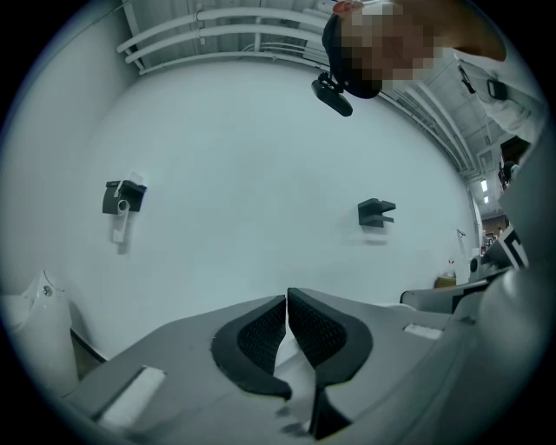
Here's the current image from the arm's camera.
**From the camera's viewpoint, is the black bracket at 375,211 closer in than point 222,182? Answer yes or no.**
No.

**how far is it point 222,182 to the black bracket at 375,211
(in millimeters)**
About 675 millimeters.

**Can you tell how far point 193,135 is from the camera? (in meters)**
About 0.472 meters.

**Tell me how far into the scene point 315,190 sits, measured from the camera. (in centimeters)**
About 52.0 centimeters.

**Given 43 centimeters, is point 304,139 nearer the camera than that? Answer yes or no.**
No.

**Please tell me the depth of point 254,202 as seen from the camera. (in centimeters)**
About 46.5 centimeters.

